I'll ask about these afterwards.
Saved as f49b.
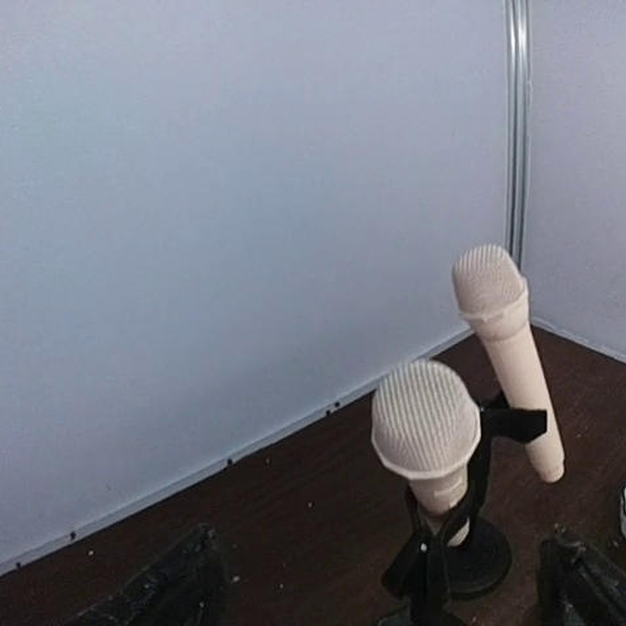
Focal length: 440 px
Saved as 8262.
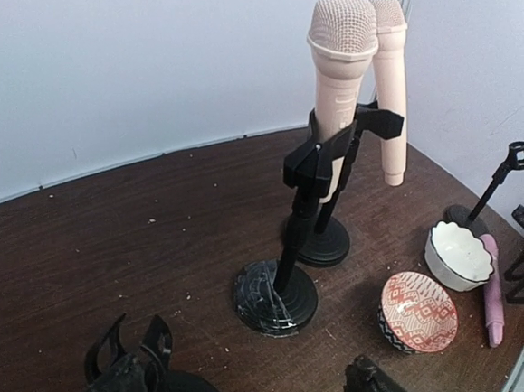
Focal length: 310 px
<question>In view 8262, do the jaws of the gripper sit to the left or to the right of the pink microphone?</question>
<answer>left</answer>
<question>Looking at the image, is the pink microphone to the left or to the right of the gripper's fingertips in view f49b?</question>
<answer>right</answer>
